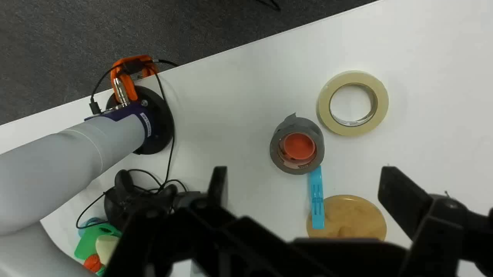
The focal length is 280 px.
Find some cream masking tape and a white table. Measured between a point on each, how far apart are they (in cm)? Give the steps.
Cream masking tape: at (324, 105), depth ≈ 52.8 cm
White table: at (231, 115), depth ≈ 58.9 cm
Offset in the image plane ≈ 17.8 cm
Depth offset = 58.9 - 52.8 = 6.1 cm
Distance = √(offset in the image plane² + depth offset²) = √(17.8² + 6.1²) = 18.8 cm
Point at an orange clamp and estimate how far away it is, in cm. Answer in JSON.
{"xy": [128, 87], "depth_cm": 59.2}
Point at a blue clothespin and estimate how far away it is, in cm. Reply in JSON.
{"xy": [316, 199], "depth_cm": 56.3}
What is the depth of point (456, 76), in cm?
47.3
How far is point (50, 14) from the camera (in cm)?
145.0
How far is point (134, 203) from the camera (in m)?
0.671
